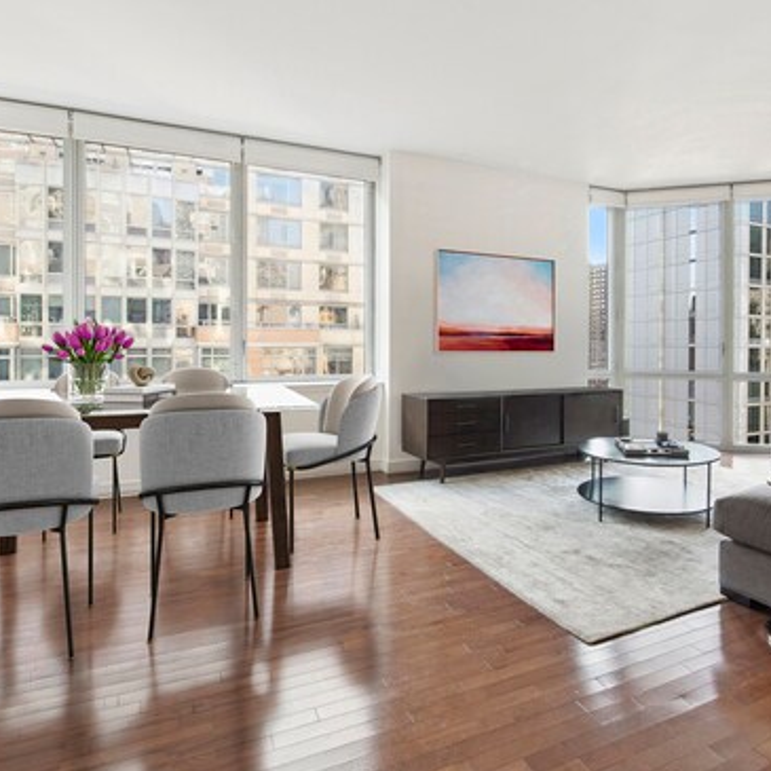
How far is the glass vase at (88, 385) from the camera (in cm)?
288.3
